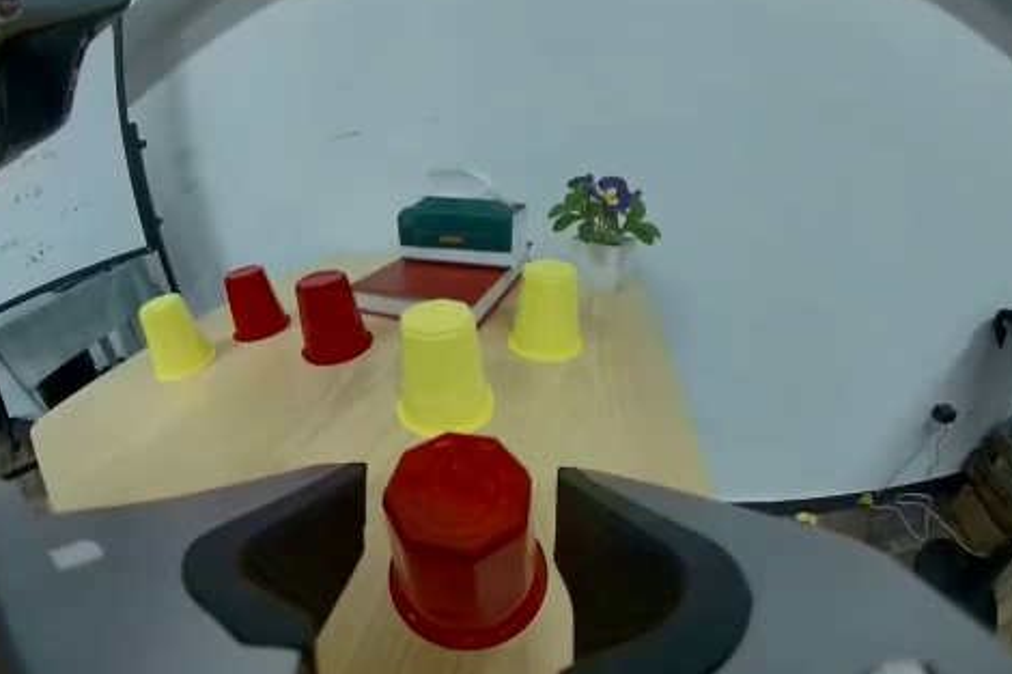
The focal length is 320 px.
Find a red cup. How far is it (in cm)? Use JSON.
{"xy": [334, 332], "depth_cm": 28.4}
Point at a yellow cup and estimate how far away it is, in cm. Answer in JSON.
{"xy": [444, 392], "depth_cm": 20.2}
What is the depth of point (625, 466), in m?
0.177
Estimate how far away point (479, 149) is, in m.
0.513
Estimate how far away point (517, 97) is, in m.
0.460
